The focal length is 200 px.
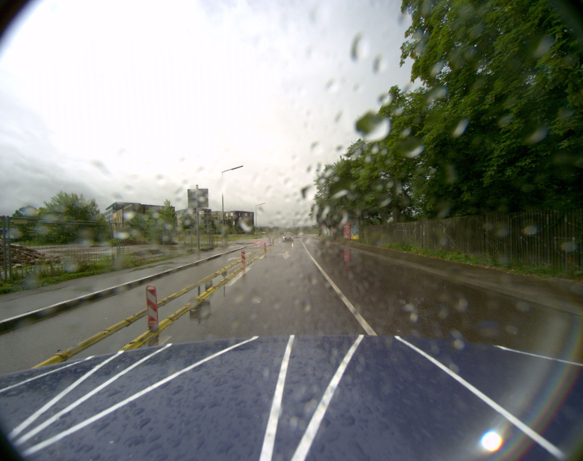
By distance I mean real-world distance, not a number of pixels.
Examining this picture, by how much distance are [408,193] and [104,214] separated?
4951cm

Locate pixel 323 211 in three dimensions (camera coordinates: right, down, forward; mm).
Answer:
(5147, -3510, 34459)

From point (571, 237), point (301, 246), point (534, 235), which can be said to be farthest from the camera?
point (301, 246)

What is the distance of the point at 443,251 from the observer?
416 inches

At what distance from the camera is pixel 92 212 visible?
1444 inches

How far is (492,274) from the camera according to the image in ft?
22.6

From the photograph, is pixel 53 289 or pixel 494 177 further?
pixel 53 289

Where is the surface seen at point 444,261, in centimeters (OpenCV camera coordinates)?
(701, 130, 944)

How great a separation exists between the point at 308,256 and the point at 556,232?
992cm

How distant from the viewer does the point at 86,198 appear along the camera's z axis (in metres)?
35.4

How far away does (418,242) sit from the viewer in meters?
12.6

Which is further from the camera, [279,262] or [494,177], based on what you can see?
[279,262]

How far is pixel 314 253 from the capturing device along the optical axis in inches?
593

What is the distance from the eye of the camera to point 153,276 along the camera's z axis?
8.17 meters

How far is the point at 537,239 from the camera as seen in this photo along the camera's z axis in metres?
6.48

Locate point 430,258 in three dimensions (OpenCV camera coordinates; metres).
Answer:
(7.01, 1.28, 10.40)

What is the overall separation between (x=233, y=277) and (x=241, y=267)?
96.4 inches

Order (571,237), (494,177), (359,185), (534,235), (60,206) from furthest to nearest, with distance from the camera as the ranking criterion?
1. (60,206)
2. (359,185)
3. (534,235)
4. (571,237)
5. (494,177)

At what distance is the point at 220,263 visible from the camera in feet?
37.8

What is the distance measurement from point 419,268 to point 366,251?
707 centimetres

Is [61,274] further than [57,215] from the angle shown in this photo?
No

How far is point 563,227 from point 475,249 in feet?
9.65

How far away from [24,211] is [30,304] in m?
50.9
